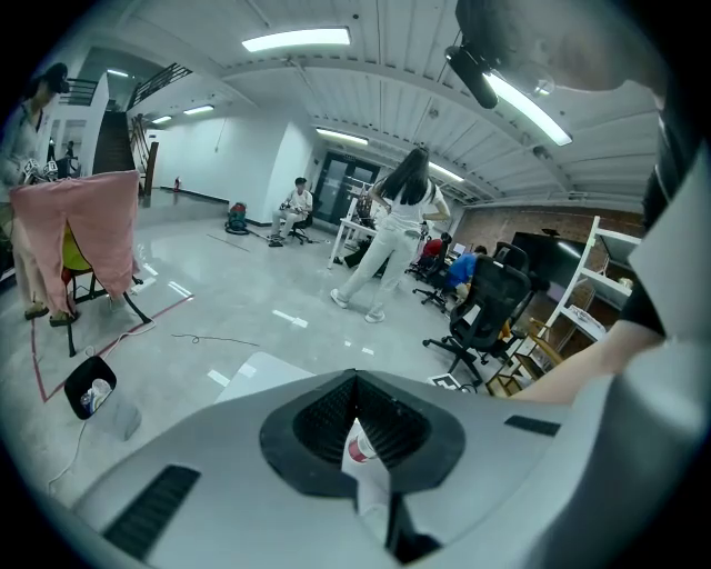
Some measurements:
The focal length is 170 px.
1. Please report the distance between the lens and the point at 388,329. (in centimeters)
160.9 cm
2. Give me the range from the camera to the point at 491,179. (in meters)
2.663 m
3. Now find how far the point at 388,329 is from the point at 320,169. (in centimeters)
530.0 cm
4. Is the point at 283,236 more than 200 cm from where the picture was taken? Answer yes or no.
Yes
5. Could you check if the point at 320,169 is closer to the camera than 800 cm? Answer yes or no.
Yes
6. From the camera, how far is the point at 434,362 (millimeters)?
1367 mm
